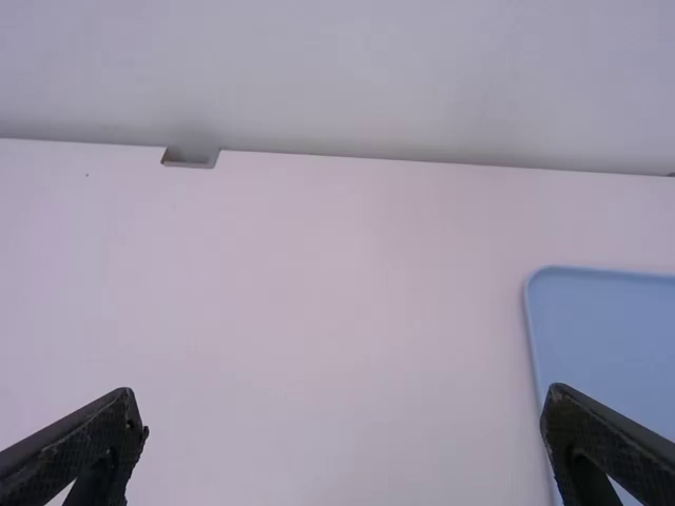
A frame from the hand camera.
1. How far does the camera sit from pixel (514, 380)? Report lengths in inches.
~13.4 in
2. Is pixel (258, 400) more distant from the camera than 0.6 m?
No
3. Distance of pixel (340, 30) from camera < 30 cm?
No
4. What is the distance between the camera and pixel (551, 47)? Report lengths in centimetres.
~38.5 cm
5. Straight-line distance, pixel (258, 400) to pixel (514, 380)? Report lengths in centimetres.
~20.9 cm
